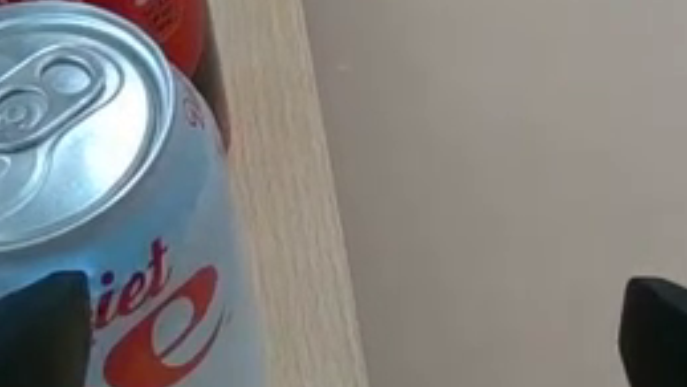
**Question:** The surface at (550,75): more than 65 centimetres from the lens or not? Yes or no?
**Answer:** No.

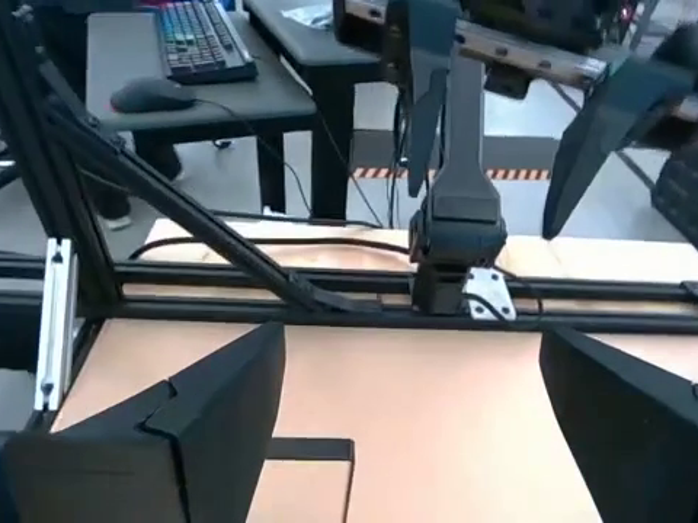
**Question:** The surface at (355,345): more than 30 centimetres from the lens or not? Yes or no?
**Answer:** Yes.

